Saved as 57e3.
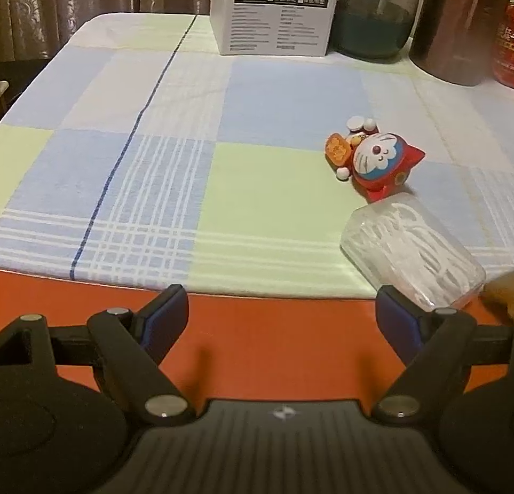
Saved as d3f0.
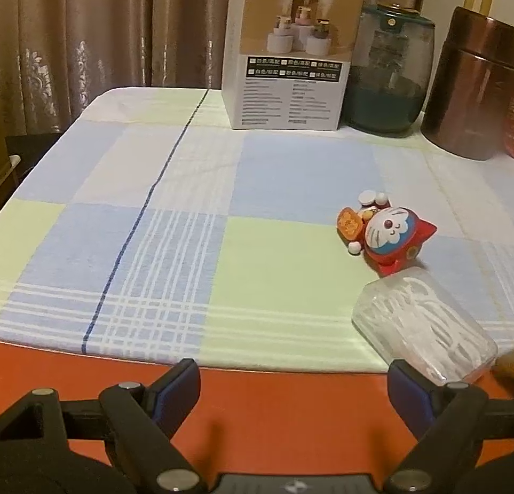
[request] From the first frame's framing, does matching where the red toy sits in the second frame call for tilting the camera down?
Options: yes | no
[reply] no
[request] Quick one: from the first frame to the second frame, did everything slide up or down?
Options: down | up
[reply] down
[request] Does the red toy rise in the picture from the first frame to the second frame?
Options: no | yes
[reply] no
